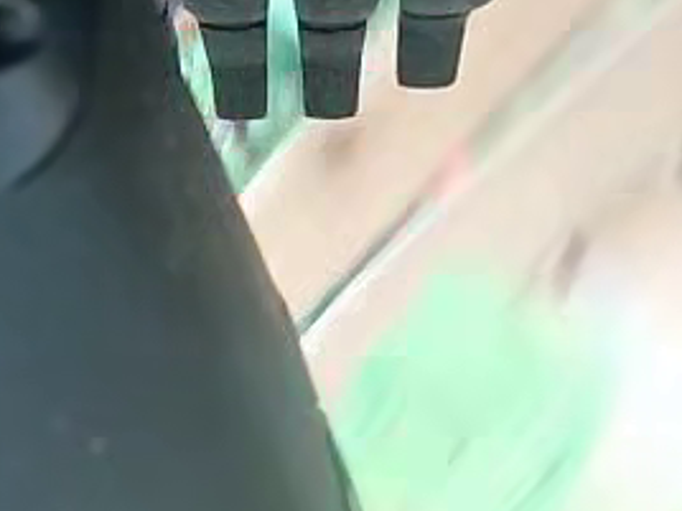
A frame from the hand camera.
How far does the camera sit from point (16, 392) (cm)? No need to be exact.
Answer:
about 7 centimetres
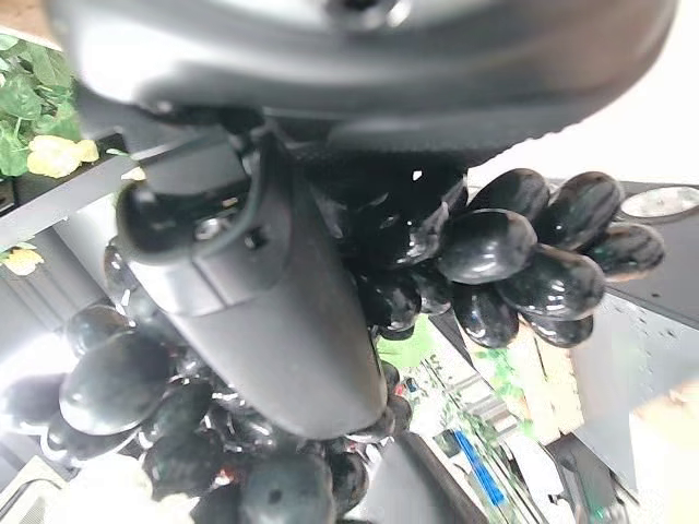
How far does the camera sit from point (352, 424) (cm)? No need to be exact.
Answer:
about 9 centimetres
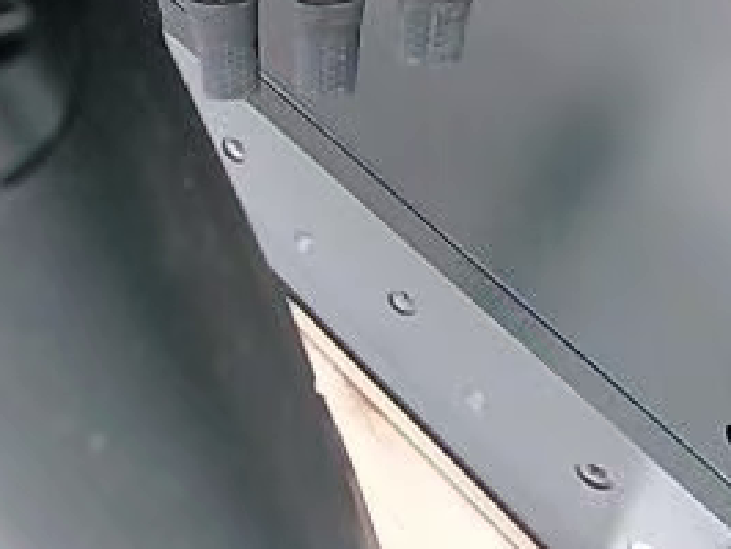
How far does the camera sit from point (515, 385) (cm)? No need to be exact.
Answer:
about 37 centimetres
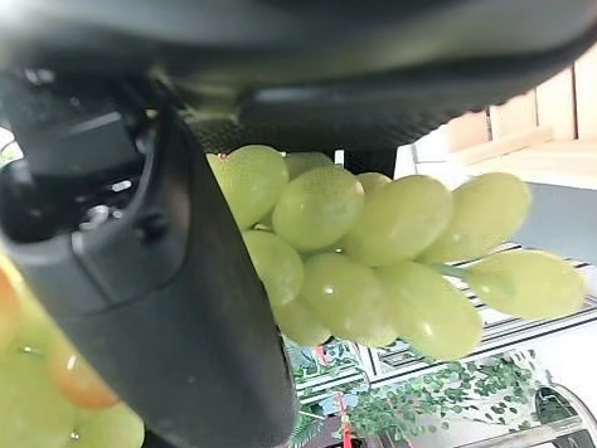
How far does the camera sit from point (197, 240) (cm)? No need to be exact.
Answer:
about 6 centimetres
